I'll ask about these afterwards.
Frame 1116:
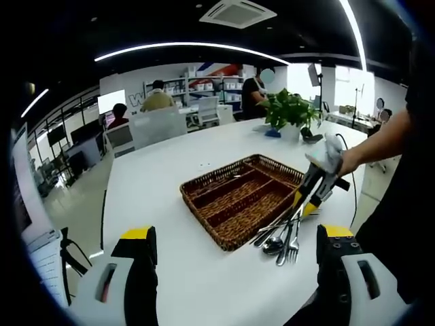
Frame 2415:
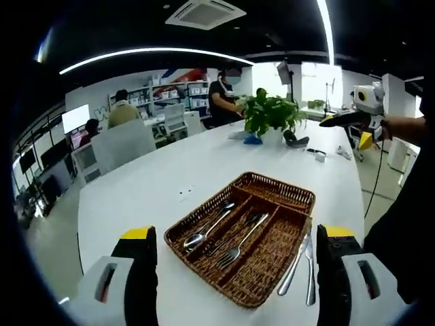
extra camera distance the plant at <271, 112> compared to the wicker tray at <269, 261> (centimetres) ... 42.4
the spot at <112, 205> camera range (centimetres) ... 40.6
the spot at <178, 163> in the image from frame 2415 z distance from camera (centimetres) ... 69.3
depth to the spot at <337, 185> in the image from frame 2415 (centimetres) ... 45.3
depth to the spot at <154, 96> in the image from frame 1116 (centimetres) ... 191.5
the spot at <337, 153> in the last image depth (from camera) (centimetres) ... 71.5
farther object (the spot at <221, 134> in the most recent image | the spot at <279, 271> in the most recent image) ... spot at <221, 134> in the most recent image
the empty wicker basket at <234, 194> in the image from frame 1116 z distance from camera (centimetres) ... 44.7
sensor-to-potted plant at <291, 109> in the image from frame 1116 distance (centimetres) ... 70.5
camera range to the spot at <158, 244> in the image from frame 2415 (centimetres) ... 29.3
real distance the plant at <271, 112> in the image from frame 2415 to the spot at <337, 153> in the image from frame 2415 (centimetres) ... 49.7
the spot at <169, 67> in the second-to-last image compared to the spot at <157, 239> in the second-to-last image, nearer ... spot at <157, 239> in the second-to-last image
